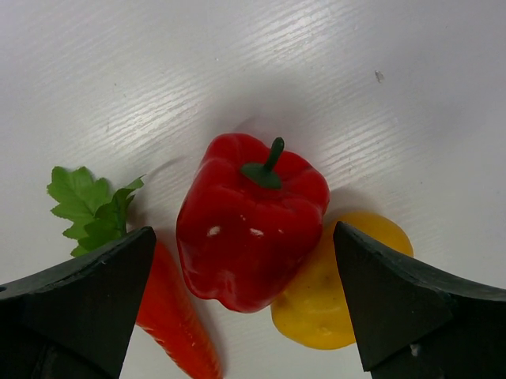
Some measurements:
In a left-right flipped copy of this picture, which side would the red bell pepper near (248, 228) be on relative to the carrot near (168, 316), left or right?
Left.
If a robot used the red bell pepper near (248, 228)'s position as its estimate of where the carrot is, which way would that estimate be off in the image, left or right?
Right.
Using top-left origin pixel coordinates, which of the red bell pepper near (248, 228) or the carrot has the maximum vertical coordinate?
The carrot.
